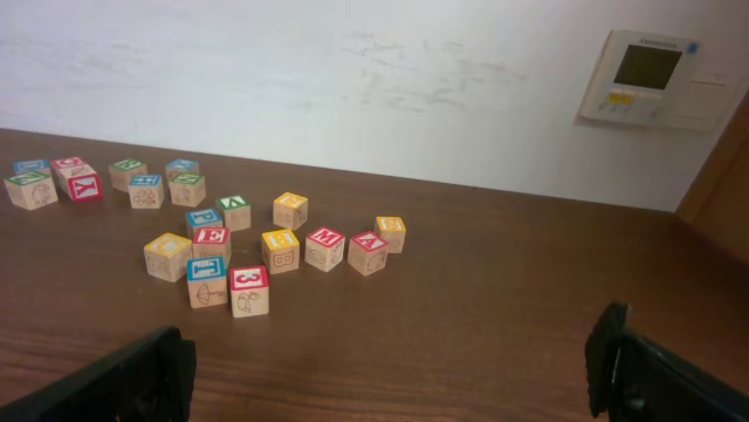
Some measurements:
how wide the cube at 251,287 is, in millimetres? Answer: That'd be about 30 mm.
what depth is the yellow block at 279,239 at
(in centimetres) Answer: Estimated at 38.2 cm.
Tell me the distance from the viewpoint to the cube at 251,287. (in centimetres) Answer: Somewhere near 31.6 cm.
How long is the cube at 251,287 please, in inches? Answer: 1.7 in end to end.
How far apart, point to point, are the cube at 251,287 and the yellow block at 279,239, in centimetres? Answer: Estimated: 7.5 cm.
